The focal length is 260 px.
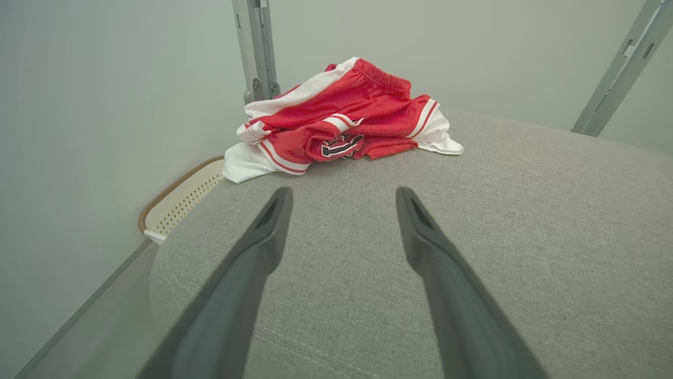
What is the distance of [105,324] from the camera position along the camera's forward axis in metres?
0.471

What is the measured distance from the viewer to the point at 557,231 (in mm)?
255

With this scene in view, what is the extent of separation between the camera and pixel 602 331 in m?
0.190

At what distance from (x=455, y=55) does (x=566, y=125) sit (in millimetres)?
376

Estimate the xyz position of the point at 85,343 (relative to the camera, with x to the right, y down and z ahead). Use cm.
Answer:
(-45.3, 29.2, 43.4)

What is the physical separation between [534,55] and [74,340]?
1.177 metres

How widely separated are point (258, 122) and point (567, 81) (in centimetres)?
80.4

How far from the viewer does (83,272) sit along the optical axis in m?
0.448

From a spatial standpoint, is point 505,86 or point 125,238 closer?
point 125,238

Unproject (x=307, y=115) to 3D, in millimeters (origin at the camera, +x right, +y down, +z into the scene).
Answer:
(-37, -84, 327)

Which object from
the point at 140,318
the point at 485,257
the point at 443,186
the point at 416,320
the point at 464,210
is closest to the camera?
the point at 416,320

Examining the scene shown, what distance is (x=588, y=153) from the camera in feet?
1.222

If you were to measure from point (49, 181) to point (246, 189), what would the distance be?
34.0 cm

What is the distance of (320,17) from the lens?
30.18 inches

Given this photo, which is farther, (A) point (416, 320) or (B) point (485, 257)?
(B) point (485, 257)

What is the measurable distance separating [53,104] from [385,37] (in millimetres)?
745

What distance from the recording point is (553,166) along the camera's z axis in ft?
1.111

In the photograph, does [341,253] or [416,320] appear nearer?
[416,320]

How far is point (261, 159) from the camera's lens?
33.0 centimetres

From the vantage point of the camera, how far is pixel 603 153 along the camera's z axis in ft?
1.235

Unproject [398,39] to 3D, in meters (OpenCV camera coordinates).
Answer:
(0.178, -0.408, 0.734)

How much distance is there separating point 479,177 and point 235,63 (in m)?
0.742

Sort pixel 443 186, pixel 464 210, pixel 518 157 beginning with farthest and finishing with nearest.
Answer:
pixel 518 157 > pixel 443 186 > pixel 464 210
